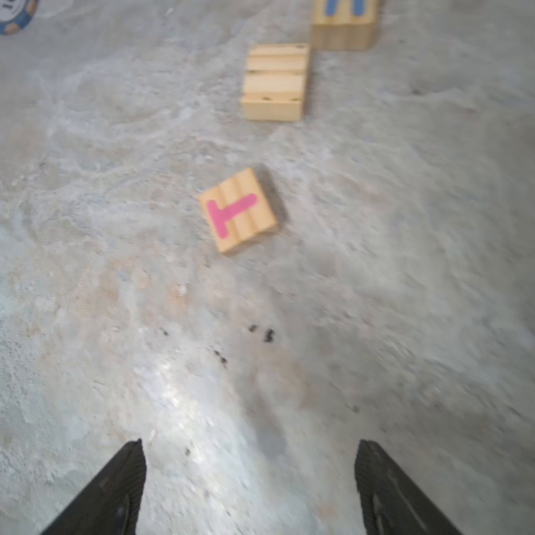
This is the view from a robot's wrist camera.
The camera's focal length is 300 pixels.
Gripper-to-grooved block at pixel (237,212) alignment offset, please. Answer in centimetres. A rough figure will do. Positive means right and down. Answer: (0, -5)
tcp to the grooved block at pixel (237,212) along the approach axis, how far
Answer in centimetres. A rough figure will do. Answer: 8
